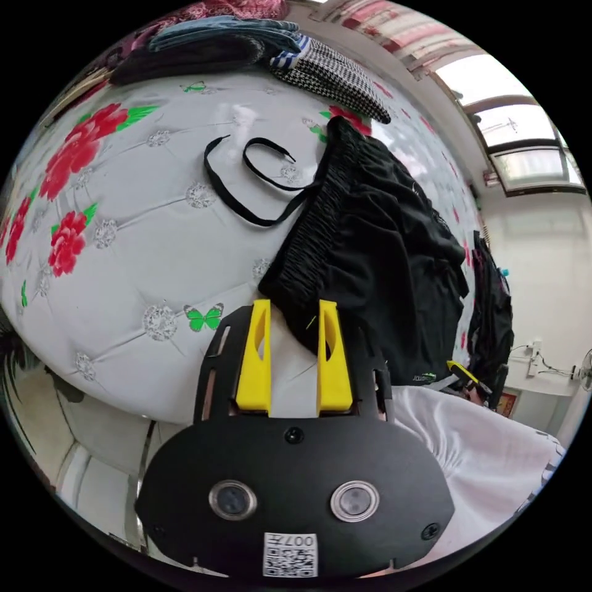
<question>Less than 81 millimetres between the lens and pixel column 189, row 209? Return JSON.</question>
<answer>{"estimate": false}</answer>
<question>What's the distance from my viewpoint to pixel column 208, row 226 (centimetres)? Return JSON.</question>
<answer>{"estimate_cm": 15.1}</answer>
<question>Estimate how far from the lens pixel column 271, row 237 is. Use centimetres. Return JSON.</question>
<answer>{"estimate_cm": 17.9}</answer>
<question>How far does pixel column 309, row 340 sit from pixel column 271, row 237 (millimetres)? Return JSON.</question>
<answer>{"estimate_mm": 119}</answer>
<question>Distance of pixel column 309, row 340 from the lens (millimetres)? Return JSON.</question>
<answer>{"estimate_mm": 187}</answer>
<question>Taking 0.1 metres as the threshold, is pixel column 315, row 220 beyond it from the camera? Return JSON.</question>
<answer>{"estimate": true}</answer>
